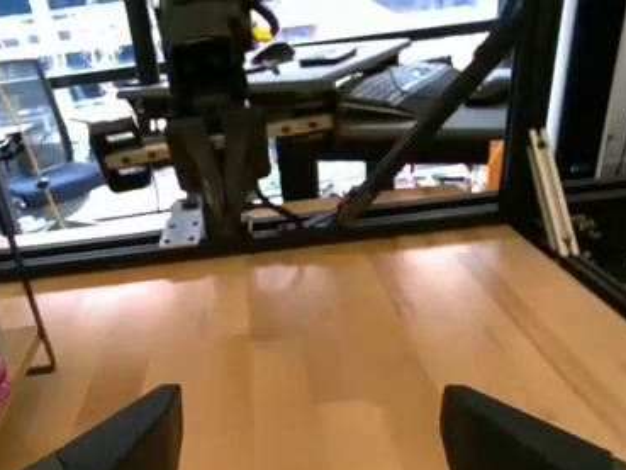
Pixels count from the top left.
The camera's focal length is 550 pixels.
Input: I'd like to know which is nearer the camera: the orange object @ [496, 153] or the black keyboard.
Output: The orange object
